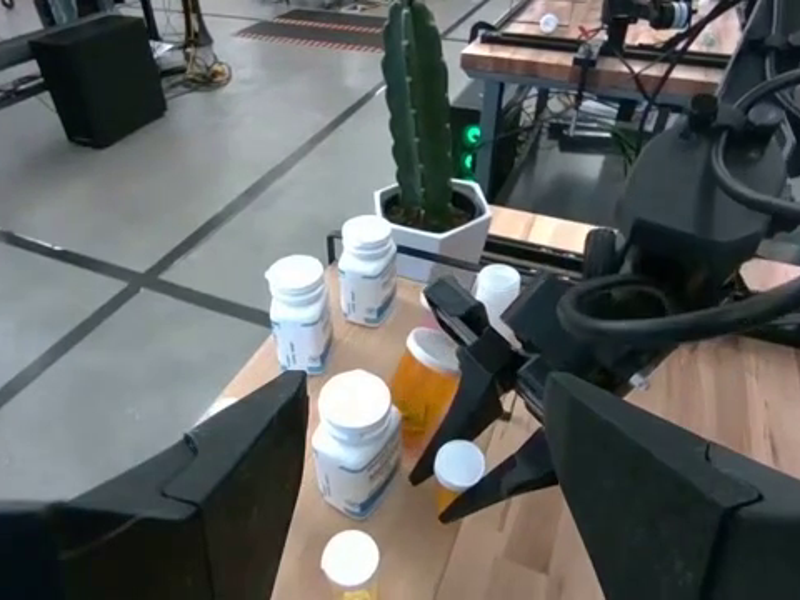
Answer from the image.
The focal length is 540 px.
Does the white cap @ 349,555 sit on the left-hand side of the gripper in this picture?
yep
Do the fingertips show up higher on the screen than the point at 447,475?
yep
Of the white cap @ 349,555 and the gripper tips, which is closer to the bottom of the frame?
the white cap @ 349,555
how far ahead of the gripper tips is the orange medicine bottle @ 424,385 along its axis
approximately 21 cm
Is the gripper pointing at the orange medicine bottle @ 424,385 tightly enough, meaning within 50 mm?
nope
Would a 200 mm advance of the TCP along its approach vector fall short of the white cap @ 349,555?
nope
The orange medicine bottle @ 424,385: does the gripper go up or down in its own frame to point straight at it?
down
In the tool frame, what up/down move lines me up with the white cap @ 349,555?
down: 14 cm
